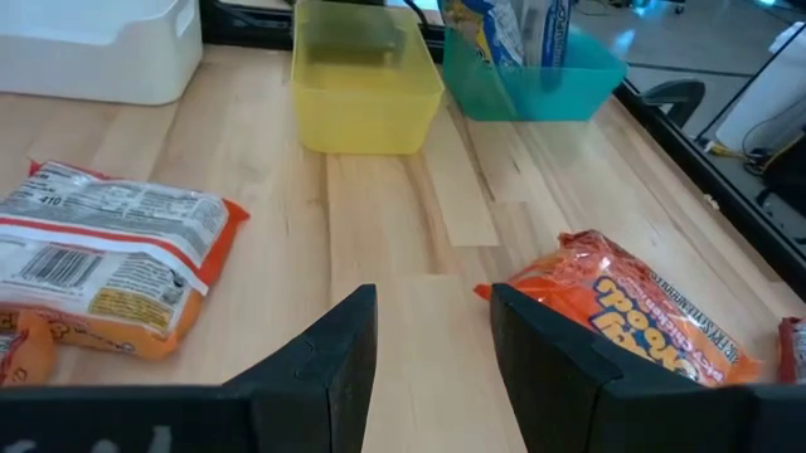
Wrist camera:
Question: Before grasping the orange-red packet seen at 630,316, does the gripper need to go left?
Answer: no

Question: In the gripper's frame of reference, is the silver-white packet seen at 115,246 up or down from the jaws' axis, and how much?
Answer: 0.034 m down

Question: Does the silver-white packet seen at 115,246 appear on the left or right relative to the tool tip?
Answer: left

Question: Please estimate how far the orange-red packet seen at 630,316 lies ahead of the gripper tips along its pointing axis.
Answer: 0.116 m

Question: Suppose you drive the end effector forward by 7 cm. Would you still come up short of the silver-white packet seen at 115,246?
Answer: yes

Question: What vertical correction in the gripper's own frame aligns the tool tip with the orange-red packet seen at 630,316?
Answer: 0.081 m down

